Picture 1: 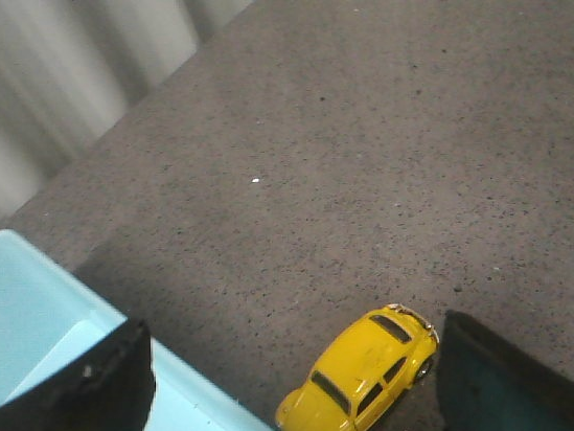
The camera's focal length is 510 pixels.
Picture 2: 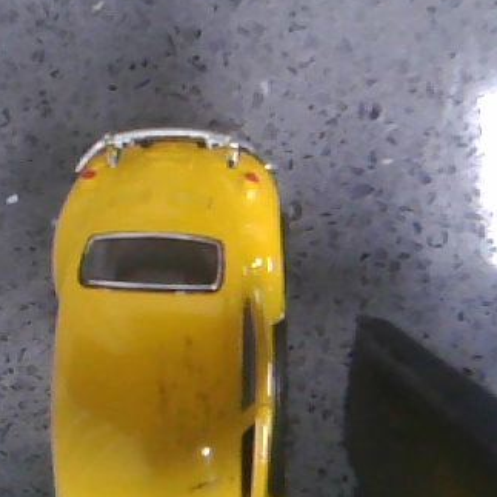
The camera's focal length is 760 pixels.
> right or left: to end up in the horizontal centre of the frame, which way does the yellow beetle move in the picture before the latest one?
left
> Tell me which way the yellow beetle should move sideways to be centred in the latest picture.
right
